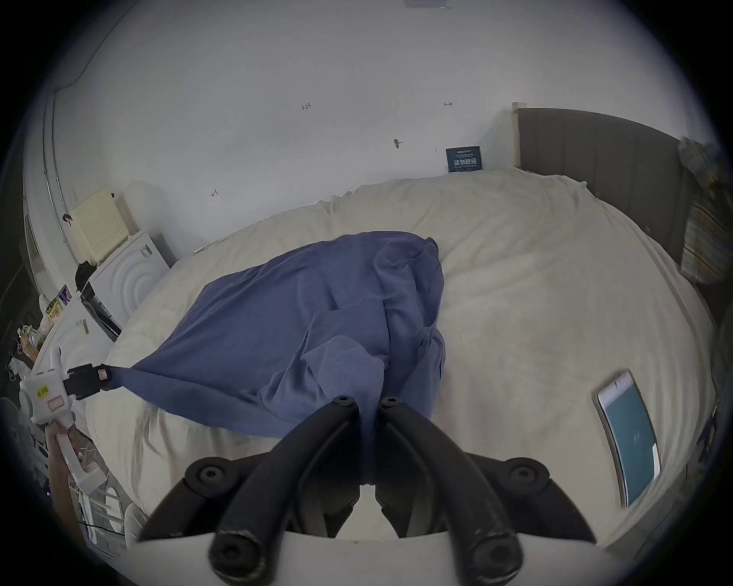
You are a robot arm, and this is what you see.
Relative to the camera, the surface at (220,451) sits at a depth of 18.8 cm.
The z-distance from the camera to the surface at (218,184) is 89.6 cm.
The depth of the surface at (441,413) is 18.5 cm.
